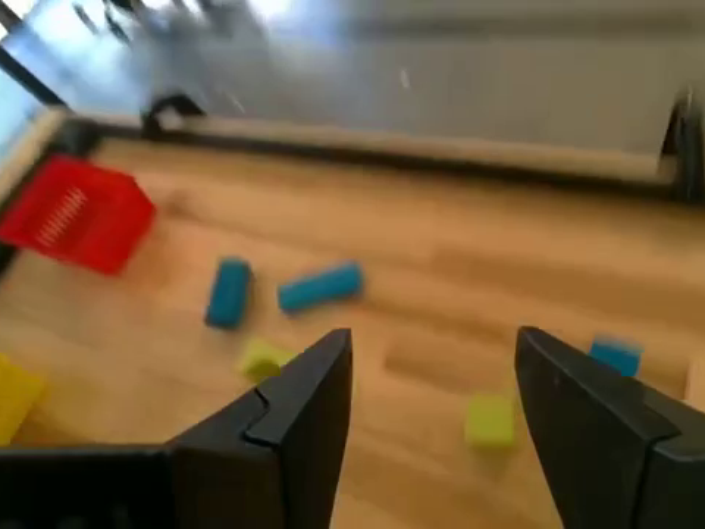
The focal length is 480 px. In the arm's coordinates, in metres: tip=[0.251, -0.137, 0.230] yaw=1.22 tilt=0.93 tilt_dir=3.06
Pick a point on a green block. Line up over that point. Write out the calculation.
Green block: pixel (489, 420)
Spot straight below the gripper: (538, 470)
Gap right in the picture ≈ -0.027 m
Gap up in the picture ≈ 0.032 m
Picture right, in the arm's axes = (cos(yaw), sin(yaw)) = (cos(1.22), sin(1.22)) = (0.344, 0.939)
Picture up, in the arm's axes = (-sin(yaw), cos(yaw)) = (-0.939, 0.344)
Move = gap right · picture right + gap up · picture up = -0.027 · (0.344, 0.939) + 0.032 · (-0.939, 0.344) = (-0.039, -0.014) m
Target = tip + move = (0.251, -0.137) + (-0.039, -0.014) = (0.212, -0.151) m
Distance to move = √((-0.039)² + (-0.014)²) = 0.041 m
Already lined up (within 0.02 m)? 0.041 ≥ 0.02, so no
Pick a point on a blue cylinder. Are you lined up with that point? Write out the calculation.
Blue cylinder: pixel (335, 284)
Spot straight below the gripper: (538, 470)
Gap right in the picture ≈ -0.146 m
Gap up in the picture ≈ 0.151 m
Picture right, in the arm's axes = (cos(yaw), sin(yaw)) = (cos(1.22), sin(1.22)) = (0.344, 0.939)
Picture up, in the arm's axes = (-sin(yaw), cos(yaw)) = (-0.939, 0.344)
Move = gap right · picture right + gap up · picture up = -0.146 · (0.344, 0.939) + 0.151 · (-0.939, 0.344) = (-0.192, -0.085) m
Target = tip + move = (0.251, -0.137) + (-0.192, -0.085) = (0.059, -0.222) m
Distance to move = √((-0.192)² + (-0.085)²) = 0.210 m
Lined up (within 0.02 m)? 0.210 ≥ 0.02, so no
